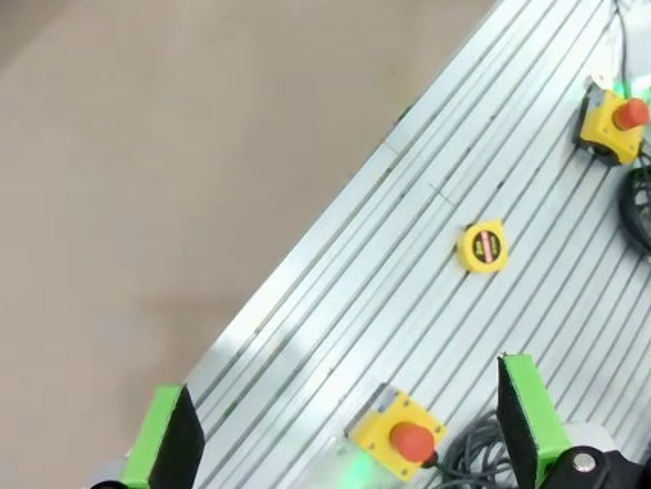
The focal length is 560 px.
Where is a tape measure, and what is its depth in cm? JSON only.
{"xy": [480, 248], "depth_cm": 63.9}
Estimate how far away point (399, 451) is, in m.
0.510
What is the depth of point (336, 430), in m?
0.588
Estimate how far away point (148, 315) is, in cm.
42.2
